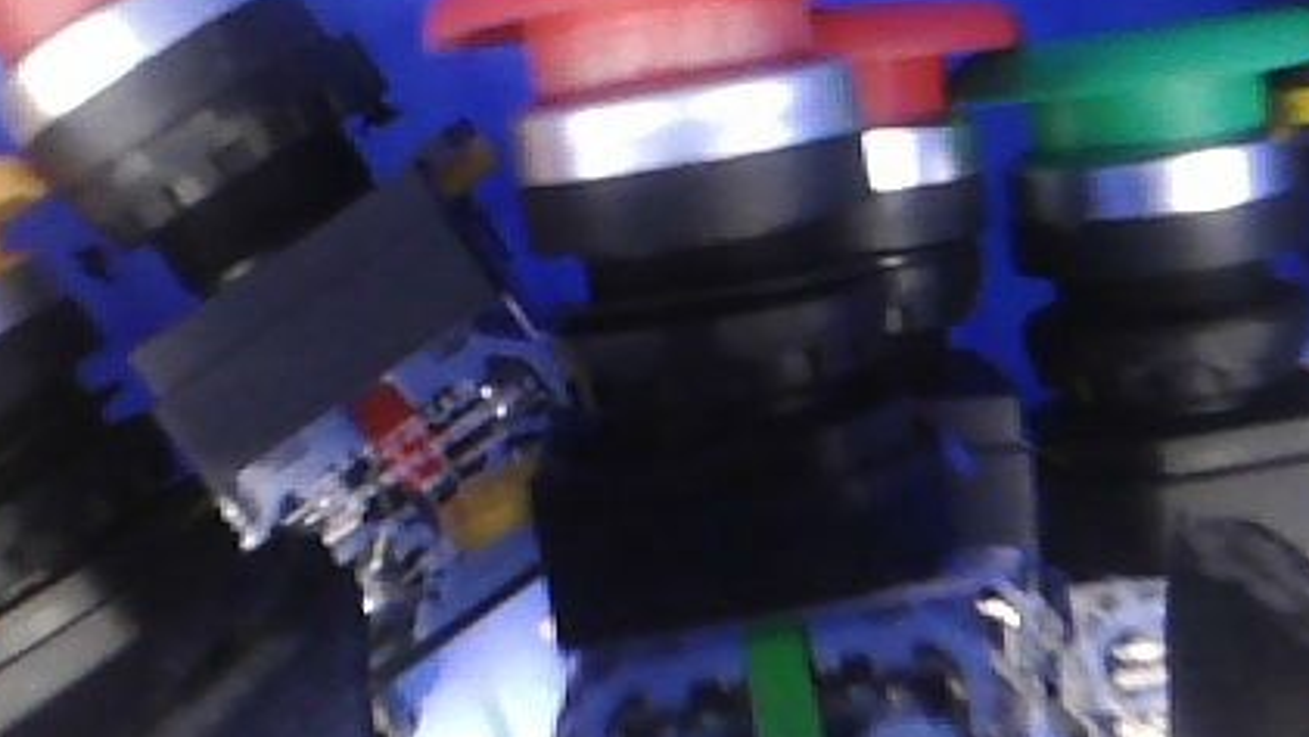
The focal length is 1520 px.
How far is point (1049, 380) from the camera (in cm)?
15.6
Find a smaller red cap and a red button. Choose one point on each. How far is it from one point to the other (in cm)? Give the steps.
Smaller red cap: pixel (900, 41), depth ~ 13.7 cm
Red button: pixel (638, 7), depth ~ 11.1 cm
Offset in the image plane ~ 2.2 cm
Depth offset = 13.7 - 11.1 = 2.6 cm
Distance = sqrt(offset in the image plane**2 + depth offset**2) = sqrt(2.2**2 + 2.6**2) = 3.4 cm
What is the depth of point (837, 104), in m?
0.117
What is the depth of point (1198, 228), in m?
0.145
